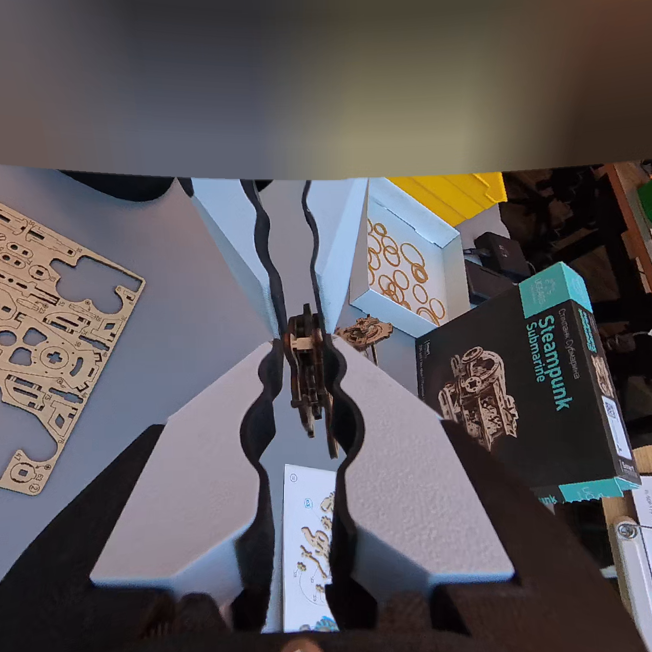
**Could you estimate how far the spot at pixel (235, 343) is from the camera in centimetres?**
about 34.1cm

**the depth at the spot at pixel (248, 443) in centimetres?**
about 9.2cm

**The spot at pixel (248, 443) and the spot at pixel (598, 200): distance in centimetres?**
about 259.2cm

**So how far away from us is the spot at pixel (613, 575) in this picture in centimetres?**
about 35.3cm

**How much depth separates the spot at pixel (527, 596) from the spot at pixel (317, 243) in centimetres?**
about 9.9cm

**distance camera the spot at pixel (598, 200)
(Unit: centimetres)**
about 220.8cm

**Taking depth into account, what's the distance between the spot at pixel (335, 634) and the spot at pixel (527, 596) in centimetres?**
about 3.0cm

